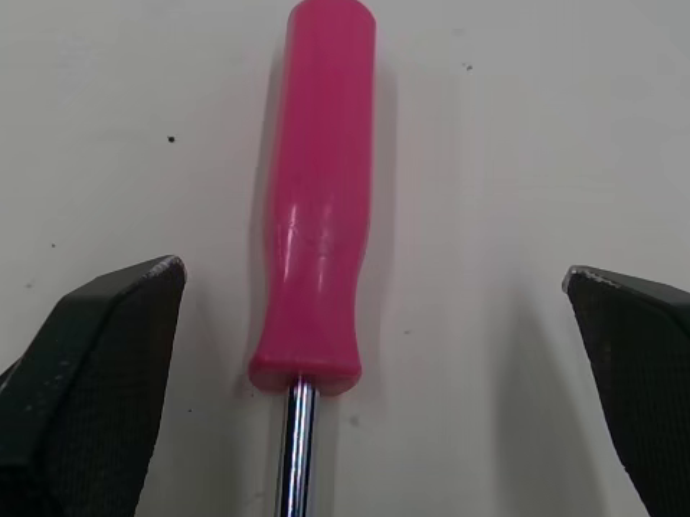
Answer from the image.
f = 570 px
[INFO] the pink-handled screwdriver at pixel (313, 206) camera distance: 104 mm
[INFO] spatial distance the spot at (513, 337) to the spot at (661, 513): 44 mm
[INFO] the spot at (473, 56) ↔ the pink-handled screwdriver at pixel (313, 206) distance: 73 mm
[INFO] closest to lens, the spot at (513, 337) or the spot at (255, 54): the spot at (513, 337)
